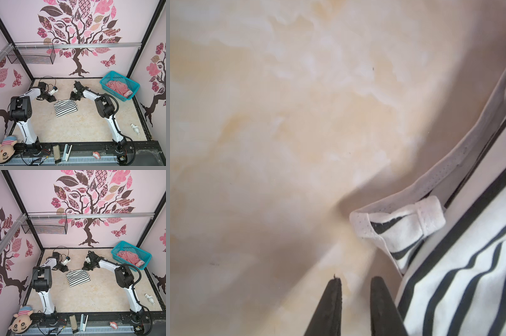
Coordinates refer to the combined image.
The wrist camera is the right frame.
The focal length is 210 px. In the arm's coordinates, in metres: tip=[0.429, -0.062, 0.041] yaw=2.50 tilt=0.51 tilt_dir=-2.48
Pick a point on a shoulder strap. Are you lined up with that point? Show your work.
Shoulder strap: pixel (399, 220)
Where the gripper would land: (342, 265)
Gap right in the picture: about 0.028 m
Gap up in the picture: about 0.028 m
Picture right, in the arm's axes = (cos(yaw), sin(yaw)) = (cos(2.50), sin(2.50)) = (-0.801, 0.598)
Picture up, in the arm's axes = (-sin(yaw), cos(yaw)) = (-0.598, -0.801)
Move = gap right * picture right + gap up * picture up = 0.028 * (-0.801, 0.598) + 0.028 * (-0.598, -0.801) = (-0.039, -0.006) m
Target = tip + move = (0.429, -0.062) + (-0.039, -0.006) = (0.390, -0.068) m
Distance to move = sqrt((-0.039)^2 + (-0.006)^2) = 0.039 m
Lined up (within 0.02 m)? 0.039 >= 0.02, so no
